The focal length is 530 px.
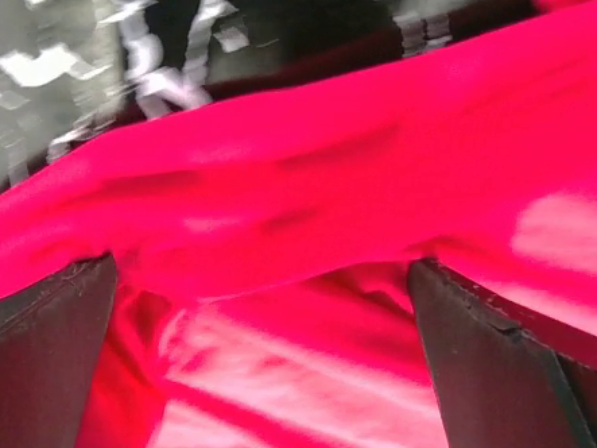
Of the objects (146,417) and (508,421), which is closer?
(508,421)

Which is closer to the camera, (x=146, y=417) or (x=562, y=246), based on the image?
(x=562, y=246)

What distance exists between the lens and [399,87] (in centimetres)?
11.5

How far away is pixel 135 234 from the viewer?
0.132m

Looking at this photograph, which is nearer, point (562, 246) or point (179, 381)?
point (562, 246)

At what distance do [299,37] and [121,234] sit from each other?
0.065 meters

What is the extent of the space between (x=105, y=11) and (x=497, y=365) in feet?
0.360

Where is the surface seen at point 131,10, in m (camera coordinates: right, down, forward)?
(-0.038, -0.048, 0.114)

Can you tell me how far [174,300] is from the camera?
0.484ft

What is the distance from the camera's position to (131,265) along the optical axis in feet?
0.457

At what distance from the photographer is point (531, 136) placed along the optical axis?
12.0 cm

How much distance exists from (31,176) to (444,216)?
0.110 meters

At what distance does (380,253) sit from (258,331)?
0.043 m

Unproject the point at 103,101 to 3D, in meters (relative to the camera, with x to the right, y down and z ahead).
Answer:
(-0.049, -0.030, 0.127)

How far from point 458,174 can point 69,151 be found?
0.099m

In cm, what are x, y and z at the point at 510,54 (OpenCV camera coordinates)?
(4.4, -3.5, 11.0)

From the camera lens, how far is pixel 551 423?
8.2 cm

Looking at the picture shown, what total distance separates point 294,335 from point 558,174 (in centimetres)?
8.0

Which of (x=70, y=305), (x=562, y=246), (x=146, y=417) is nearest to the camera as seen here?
(x=70, y=305)

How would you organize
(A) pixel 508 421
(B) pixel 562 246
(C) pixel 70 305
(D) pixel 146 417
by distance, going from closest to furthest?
1. (A) pixel 508 421
2. (C) pixel 70 305
3. (B) pixel 562 246
4. (D) pixel 146 417

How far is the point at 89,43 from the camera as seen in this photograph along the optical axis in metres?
0.118

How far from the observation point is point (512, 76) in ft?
0.371

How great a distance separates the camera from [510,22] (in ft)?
0.373
